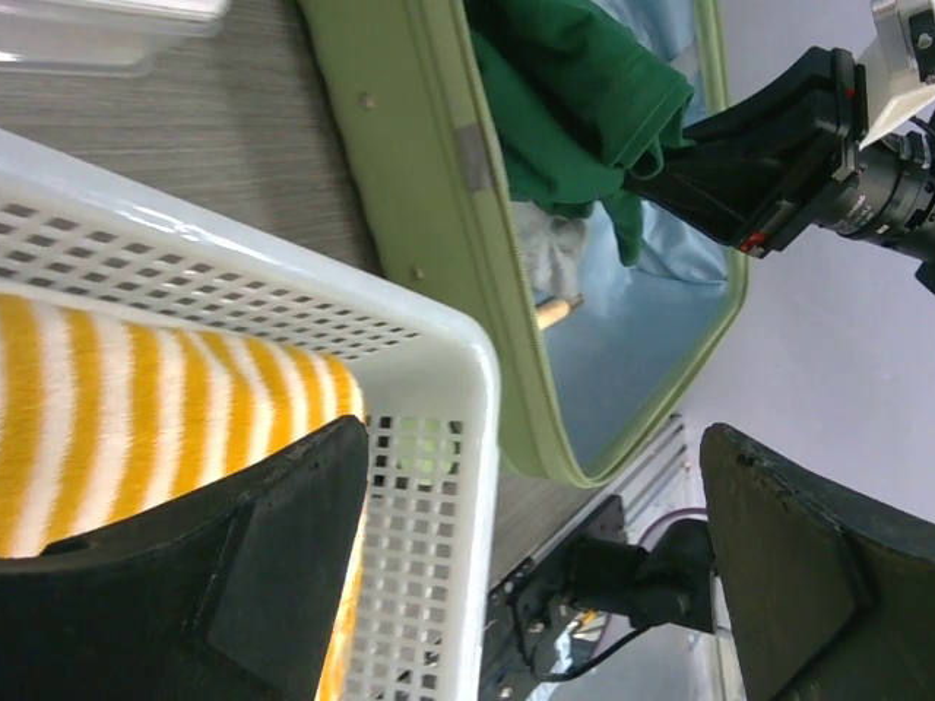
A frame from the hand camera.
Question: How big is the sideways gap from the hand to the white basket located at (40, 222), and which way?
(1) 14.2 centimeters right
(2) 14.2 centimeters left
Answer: (2)

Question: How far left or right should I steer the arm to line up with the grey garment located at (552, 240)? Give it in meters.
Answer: 0.011 meters right

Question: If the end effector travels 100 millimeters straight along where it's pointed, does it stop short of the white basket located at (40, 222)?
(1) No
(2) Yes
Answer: (1)

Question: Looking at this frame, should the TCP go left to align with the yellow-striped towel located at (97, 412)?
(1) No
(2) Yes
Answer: (2)

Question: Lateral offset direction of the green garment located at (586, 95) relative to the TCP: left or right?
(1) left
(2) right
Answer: (2)

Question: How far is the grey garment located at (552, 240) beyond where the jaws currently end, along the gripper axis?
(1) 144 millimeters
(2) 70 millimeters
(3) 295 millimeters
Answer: (3)

